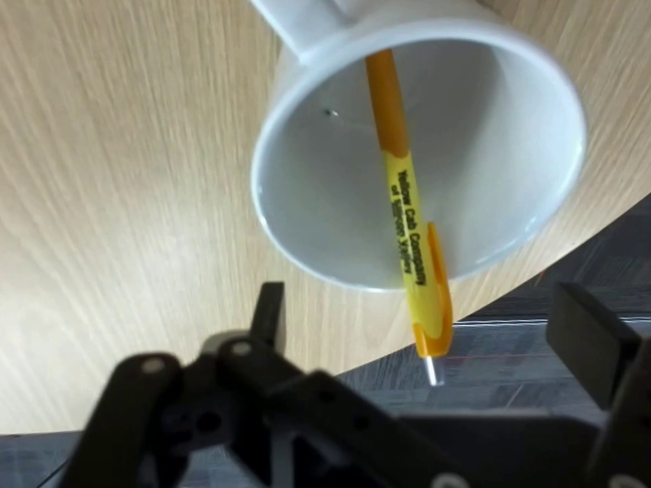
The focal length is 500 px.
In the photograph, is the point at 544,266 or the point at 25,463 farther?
the point at 25,463

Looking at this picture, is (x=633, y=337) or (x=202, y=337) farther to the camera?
(x=202, y=337)

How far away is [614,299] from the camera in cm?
167.6

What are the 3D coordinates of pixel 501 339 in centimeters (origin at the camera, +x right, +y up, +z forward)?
(63.8, -34.8, 180.8)

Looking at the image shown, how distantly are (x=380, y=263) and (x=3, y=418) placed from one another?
381 mm

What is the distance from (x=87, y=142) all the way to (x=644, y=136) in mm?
269

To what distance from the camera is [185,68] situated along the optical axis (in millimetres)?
208

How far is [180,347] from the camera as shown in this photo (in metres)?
0.35

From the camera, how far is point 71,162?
23.6 centimetres

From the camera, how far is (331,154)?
18.9cm

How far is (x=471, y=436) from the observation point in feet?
0.30

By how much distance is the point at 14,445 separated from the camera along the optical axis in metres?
2.00

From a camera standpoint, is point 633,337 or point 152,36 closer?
point 633,337

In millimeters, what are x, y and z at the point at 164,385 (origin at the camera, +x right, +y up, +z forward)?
(-33, -29, 101)

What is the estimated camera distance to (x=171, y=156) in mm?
238

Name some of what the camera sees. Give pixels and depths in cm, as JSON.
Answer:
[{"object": "pen", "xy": [407, 210], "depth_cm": 16.7}]

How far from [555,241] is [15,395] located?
15.65 inches

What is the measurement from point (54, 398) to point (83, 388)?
0.096 feet
